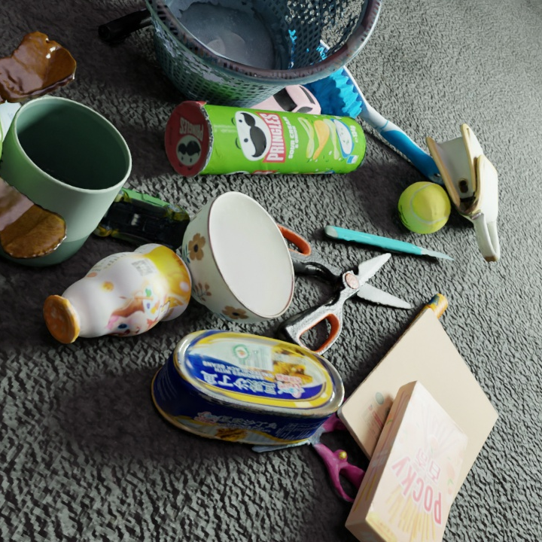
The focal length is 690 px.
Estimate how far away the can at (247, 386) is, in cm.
54.6
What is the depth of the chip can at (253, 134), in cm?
73.9
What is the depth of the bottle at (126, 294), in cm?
51.7
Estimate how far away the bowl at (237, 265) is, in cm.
59.3
